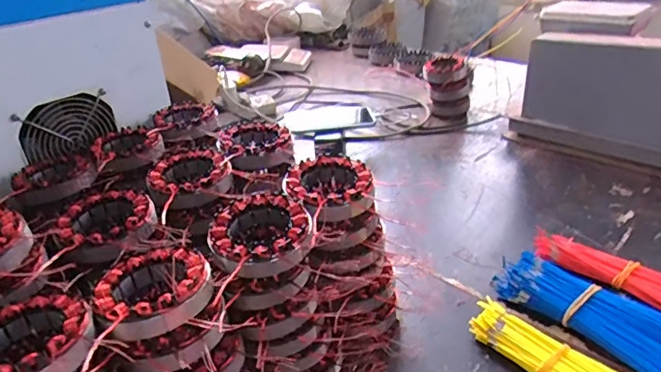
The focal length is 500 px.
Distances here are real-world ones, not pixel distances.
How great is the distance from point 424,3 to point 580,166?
5.465 ft

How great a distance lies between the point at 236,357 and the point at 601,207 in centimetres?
60.2

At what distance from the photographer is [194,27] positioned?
1.584 meters

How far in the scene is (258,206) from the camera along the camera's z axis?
0.459 meters

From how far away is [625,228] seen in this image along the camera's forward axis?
69.2 centimetres

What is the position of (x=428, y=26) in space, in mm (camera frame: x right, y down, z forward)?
(473, -768, 2416)

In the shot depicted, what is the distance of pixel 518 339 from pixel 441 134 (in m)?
0.582

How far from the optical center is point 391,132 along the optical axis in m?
1.043

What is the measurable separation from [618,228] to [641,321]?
0.727 feet

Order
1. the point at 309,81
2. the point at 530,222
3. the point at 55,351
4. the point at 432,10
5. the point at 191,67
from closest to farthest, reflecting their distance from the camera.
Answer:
the point at 55,351 → the point at 530,222 → the point at 191,67 → the point at 309,81 → the point at 432,10

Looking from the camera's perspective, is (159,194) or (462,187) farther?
(462,187)

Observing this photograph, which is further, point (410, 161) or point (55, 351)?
point (410, 161)

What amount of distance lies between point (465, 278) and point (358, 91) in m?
0.756

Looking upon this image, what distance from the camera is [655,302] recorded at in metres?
0.557

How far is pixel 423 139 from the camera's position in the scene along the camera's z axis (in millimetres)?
1006

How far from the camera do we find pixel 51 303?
1.189ft

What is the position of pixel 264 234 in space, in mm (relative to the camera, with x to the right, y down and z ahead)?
(-63, 47, 479)

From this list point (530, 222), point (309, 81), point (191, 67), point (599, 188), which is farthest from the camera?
point (309, 81)

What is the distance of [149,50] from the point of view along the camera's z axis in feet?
2.219

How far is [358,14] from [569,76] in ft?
3.961

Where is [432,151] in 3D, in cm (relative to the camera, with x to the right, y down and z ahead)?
(19.6, -6.6, 95.7)

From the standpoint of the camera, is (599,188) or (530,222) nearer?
(530,222)

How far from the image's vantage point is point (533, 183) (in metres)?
0.838
